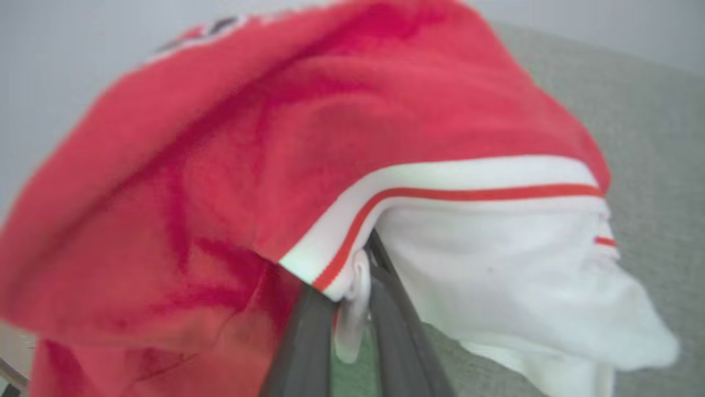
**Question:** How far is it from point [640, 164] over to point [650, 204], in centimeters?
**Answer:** 2.7 centimeters

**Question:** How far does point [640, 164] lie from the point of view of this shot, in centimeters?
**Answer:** 15.7 centimeters

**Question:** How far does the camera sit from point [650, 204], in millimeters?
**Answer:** 146 millimeters

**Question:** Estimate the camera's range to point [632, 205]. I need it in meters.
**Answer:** 0.146 meters

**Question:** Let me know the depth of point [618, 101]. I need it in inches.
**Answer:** 7.1 inches

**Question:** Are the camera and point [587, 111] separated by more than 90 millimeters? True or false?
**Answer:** True

